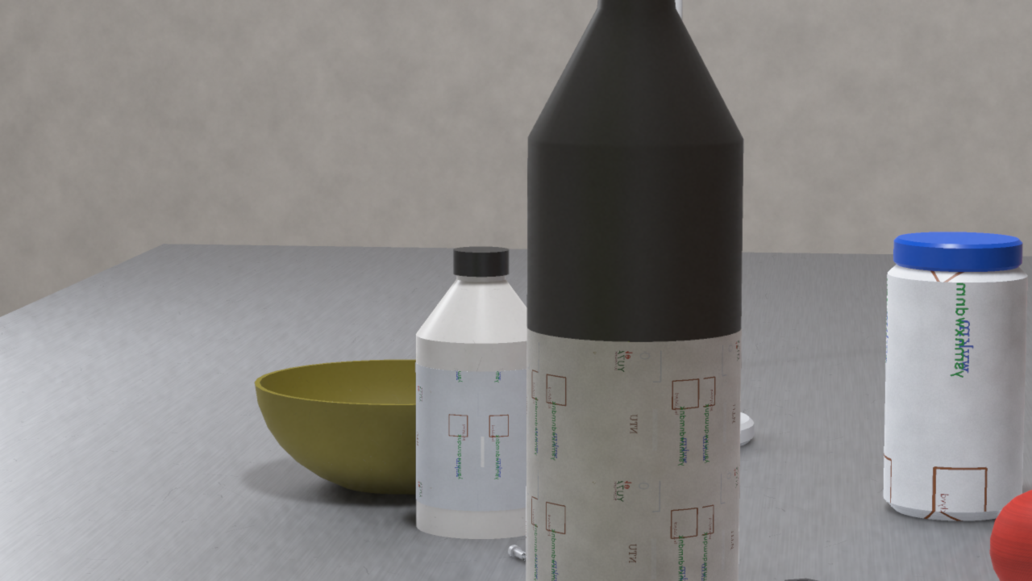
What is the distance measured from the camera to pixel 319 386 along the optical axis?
1692 millimetres

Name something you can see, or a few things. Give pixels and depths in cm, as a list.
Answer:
- jar (955, 375): 151.5 cm

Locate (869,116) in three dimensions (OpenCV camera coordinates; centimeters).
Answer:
(48.6, -23.9, 386.2)

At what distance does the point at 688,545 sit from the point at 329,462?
1.585 feet

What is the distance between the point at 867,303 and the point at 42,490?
1028 millimetres

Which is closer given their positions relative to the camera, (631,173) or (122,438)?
(631,173)

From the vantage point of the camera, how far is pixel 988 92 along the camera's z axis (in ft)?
12.474

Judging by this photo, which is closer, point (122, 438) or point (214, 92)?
point (122, 438)

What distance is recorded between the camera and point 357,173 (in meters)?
4.136

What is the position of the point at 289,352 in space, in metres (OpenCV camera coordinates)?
(-0.174, 0.047, 2.155)

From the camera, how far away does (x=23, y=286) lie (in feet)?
14.276

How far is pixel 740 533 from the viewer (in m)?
1.496

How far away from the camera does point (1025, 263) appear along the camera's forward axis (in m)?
2.767

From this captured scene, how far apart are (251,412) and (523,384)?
0.438 metres

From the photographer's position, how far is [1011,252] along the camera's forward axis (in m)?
1.520

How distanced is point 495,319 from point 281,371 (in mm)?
233

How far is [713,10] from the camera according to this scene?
154.37 inches

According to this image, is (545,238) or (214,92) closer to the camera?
(545,238)
